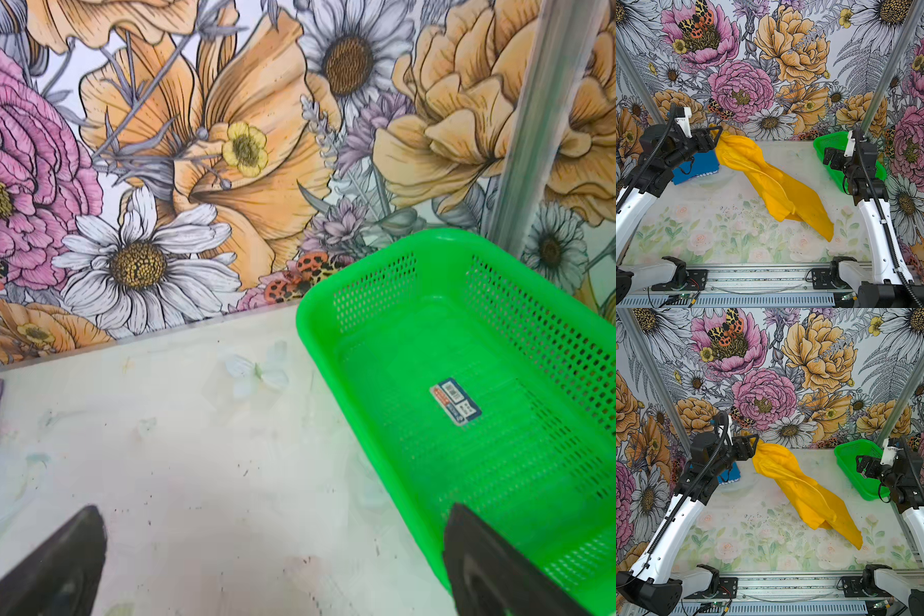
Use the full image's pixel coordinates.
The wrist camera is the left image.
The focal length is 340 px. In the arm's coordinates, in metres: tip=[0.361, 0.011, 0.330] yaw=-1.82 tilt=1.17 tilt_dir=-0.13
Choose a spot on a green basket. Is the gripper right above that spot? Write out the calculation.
Green basket: pixel (562, 331)
Going straight down, the gripper lands at: (356, 595)
Offset right in the image ≈ 0.254 m
Offset up in the image ≈ 0.205 m
Image right, in the arm's axes = (cos(yaw), sin(yaw)) = (cos(-1.82), sin(-1.82)) = (-0.247, -0.969)
Image up, in the arm's axes = (-sin(yaw), cos(yaw)) = (0.969, -0.247)
Move = offset right · image right + offset up · image up = 0.254 · (-0.247, -0.969) + 0.205 · (0.969, -0.247) = (0.136, -0.297) m
Target = tip + move = (0.361, 0.011) + (0.136, -0.297) = (0.497, -0.286) m
Distance to move = √(0.136² + (-0.297)²) = 0.327 m
Lined up (within 0.02 m)? 0.327 ≥ 0.02, so no
